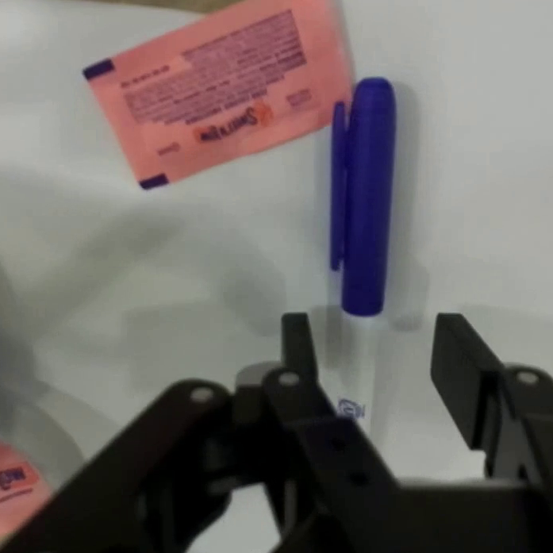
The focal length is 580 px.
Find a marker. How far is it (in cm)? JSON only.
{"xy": [365, 137], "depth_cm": 14.5}
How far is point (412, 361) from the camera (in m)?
0.187
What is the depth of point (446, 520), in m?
0.087
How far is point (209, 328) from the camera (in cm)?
17.9
